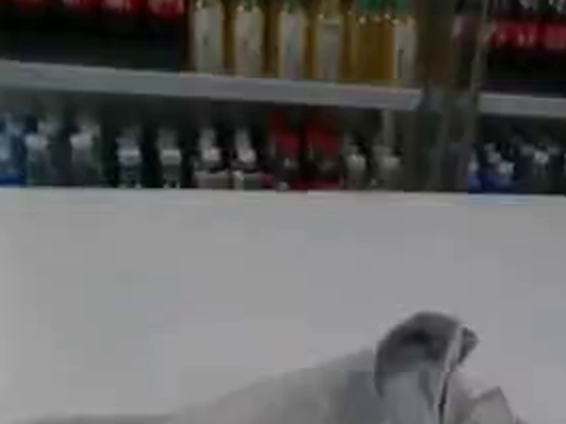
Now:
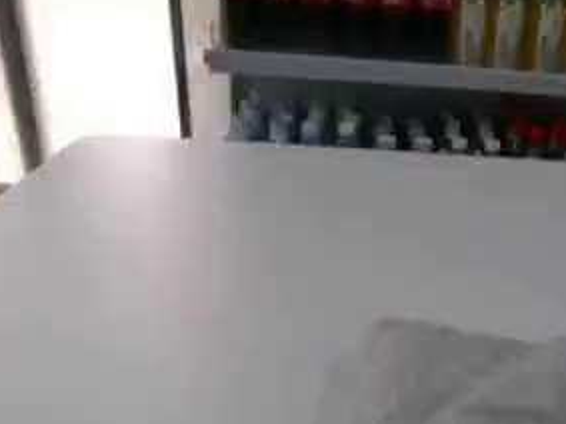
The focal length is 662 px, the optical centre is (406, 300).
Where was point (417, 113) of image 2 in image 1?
[169, 118]
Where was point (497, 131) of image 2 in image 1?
[253, 139]
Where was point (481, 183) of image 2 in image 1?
[104, 225]
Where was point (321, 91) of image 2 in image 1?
[53, 97]
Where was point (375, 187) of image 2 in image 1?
out of view
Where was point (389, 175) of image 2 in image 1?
out of view
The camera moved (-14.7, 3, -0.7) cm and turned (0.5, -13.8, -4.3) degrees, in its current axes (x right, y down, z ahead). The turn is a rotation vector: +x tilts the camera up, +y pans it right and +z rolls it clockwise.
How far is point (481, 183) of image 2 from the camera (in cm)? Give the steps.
Match in image 1: (104, 225)
Lens distortion: small
Corrected for the turn = (104, 225) rotated by (-0.5, 13.8, 4.3) degrees = (286, 221)
Disparity in x = 286 - 481 = -195 px
Pixels from centre = 286 - 406 = -120 px
Depth = (focal length * move right - pixels from centre * move ahead) / disparity = (662 * (-14.7) - (-120) * (-0.7)) / (-195) = (-9731.4 - 84) / (-195) = -9815.4 / (-195) = 50.3 cm
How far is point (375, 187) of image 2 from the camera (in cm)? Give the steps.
Match in image 1: out of view, so can't triangulate
Depth ≈ 48.1 cm
